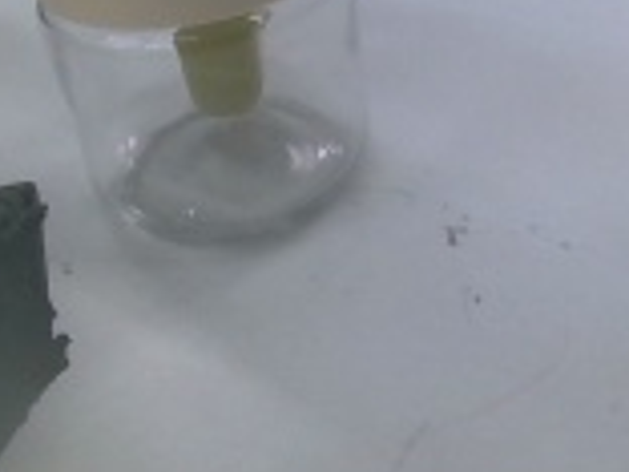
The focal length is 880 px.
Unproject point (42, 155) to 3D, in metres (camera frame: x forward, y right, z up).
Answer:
(0.291, -0.091, 0.027)

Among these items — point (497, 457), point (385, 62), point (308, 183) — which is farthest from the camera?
point (385, 62)

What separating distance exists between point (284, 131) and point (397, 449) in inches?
3.46

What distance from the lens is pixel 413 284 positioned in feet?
0.74

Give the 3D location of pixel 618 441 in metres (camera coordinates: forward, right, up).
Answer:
(0.184, 0.063, -0.042)

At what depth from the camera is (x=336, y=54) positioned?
23.1 centimetres

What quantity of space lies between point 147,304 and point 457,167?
98 millimetres

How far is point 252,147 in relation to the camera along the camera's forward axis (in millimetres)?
231

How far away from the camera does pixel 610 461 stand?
0.18 meters

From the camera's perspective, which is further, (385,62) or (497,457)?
(385,62)

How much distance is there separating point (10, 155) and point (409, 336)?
0.16 meters

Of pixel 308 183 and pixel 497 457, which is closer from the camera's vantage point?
pixel 497 457

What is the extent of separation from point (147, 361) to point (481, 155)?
116 mm

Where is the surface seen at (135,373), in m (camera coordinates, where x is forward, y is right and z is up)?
(0.215, -0.043, -0.033)

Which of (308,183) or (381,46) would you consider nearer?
(308,183)

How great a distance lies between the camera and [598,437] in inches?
7.30

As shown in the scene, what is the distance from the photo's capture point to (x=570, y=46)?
30.3 centimetres

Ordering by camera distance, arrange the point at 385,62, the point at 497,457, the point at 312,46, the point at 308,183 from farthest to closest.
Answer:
1. the point at 385,62
2. the point at 308,183
3. the point at 312,46
4. the point at 497,457

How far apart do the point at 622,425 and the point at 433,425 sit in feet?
0.13

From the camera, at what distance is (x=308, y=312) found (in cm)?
22.3

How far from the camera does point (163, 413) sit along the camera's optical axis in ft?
0.67

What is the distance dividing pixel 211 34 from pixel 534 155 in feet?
0.35

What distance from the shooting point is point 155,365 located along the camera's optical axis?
0.707ft
